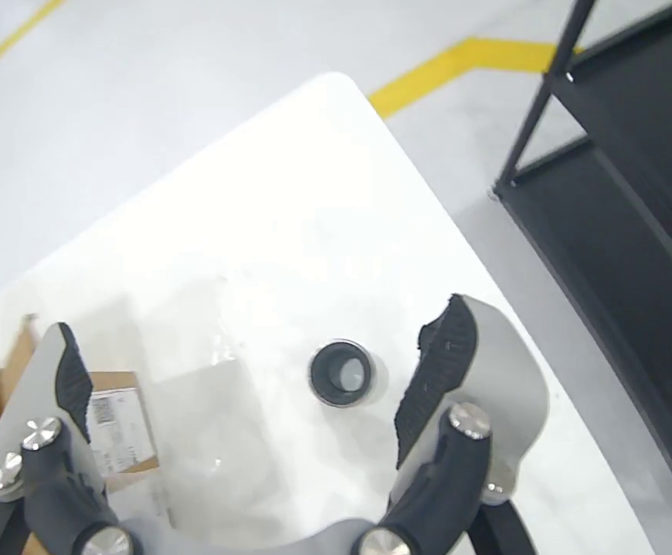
**What's the as-the-crow-flies distance from the black cup at (340, 372) to the spot at (365, 174)?
(A) 20.4 cm
(B) 13.7 cm**
(A)

**Now determine: the spot at (365, 174) or the spot at (310, 45), which is farther from the camera?
(A) the spot at (310, 45)
(B) the spot at (365, 174)**
(A)

**What's the camera's distance to the spot at (86, 161)?
(A) 120.1 cm
(B) 79.9 cm**
(A)

**farther from camera: the spot at (195, 139) than the black cup at (340, 372)?
(A) No
(B) Yes**
(B)

**Of the spot at (249, 192) and the spot at (232, 537), which sits deeper in the scene?
(A) the spot at (232, 537)
(B) the spot at (249, 192)**
(B)

**Let me know the depth of the spot at (43, 135).
(A) 206.7 cm
(B) 47.8 cm
(C) 77.9 cm
(D) 126.9 cm**
(D)

